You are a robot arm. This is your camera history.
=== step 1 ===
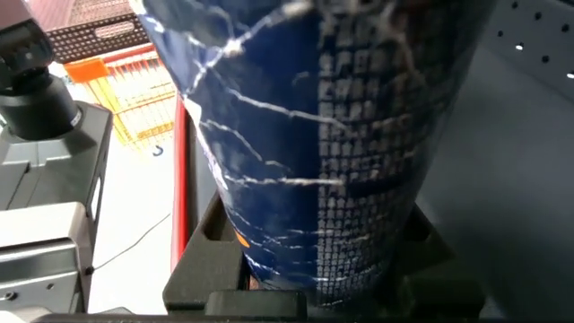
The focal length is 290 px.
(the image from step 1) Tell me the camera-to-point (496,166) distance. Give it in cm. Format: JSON {"estimate_cm": 19.7}
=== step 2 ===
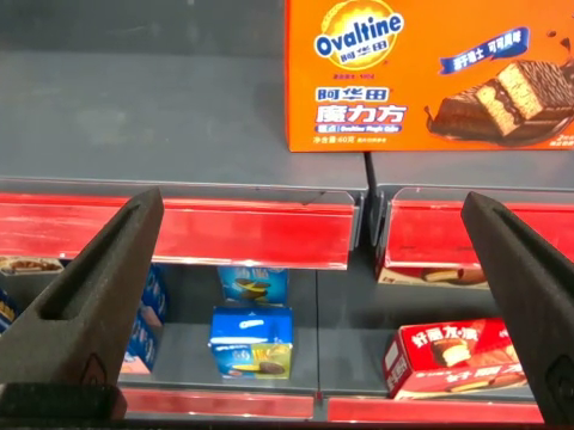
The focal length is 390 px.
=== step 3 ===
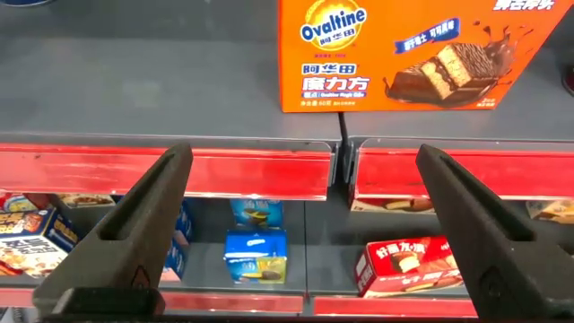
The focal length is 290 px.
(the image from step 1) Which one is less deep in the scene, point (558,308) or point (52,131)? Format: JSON {"estimate": "point (558,308)"}
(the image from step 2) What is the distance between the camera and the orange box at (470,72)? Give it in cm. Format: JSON {"estimate_cm": 19.3}
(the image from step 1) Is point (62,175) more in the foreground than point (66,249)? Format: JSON {"estimate": false}
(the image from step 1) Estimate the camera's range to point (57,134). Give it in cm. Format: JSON {"estimate_cm": 40.9}
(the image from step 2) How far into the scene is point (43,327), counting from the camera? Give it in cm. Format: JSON {"estimate_cm": 7.2}
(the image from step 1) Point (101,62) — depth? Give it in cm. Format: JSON {"estimate_cm": 62.9}
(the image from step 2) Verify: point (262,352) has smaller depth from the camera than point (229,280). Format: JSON {"estimate": true}
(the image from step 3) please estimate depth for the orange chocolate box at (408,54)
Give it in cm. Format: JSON {"estimate_cm": 19.5}
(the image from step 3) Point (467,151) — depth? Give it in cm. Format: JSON {"estimate_cm": 21.1}
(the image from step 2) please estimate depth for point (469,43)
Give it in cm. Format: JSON {"estimate_cm": 18.2}
